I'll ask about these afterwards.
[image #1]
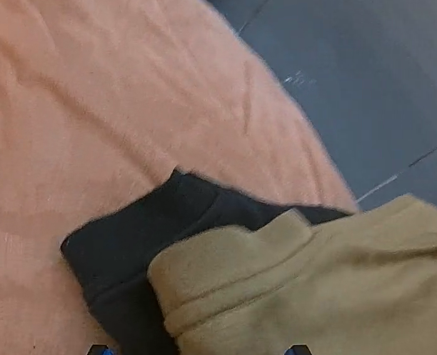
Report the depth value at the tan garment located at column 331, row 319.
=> About 15.6 cm.
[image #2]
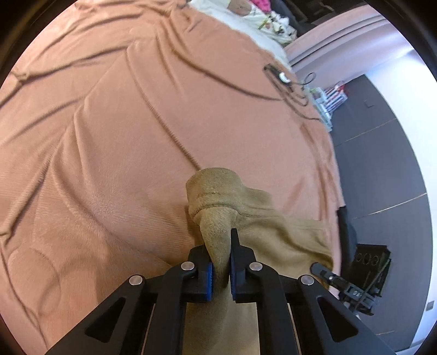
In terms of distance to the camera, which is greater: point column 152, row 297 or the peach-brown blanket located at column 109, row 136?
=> The peach-brown blanket located at column 109, row 136.
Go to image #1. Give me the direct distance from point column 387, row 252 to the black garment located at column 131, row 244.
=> About 14.5 cm.
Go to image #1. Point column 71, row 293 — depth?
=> About 14.7 cm.
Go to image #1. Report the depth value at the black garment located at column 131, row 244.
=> About 15.2 cm.
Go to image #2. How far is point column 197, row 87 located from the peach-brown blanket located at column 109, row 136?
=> About 15.2 cm.
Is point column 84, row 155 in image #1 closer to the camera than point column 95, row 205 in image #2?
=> No.
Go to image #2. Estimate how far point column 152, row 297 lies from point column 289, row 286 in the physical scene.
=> About 6.3 cm.
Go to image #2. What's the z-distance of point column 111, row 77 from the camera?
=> About 13.6 cm.
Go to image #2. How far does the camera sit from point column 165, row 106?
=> About 17.2 cm.
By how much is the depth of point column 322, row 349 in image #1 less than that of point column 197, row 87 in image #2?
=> 6.8 cm.
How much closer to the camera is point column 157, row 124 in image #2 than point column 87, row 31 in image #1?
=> 7.0 cm.
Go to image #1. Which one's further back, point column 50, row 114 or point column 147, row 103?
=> Point column 147, row 103.
